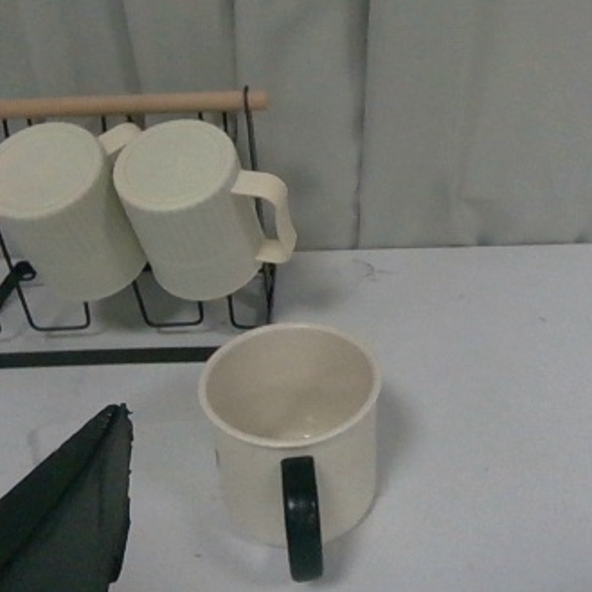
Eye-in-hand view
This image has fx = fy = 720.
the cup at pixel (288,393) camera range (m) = 0.434
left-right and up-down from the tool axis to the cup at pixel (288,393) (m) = 0.037 left, then 0.224 down
